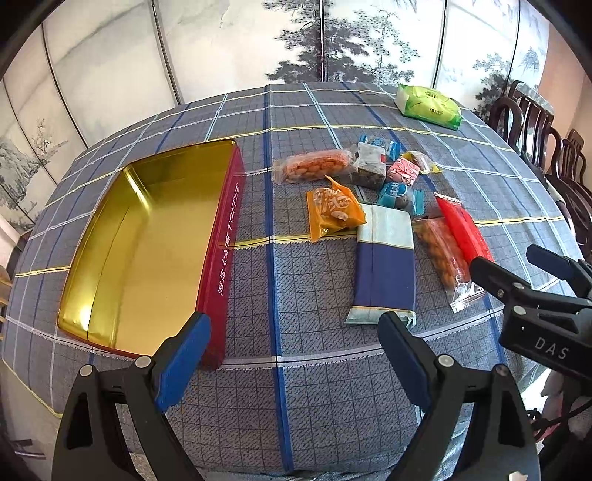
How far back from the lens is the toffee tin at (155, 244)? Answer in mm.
~223 millimeters.
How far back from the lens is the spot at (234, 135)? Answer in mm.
~334 millimeters.
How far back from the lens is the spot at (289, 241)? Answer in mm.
~214 millimeters.
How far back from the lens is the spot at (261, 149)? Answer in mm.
~303 millimeters.
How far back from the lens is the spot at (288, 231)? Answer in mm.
~220 millimeters.
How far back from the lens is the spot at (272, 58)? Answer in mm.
~517 millimeters.
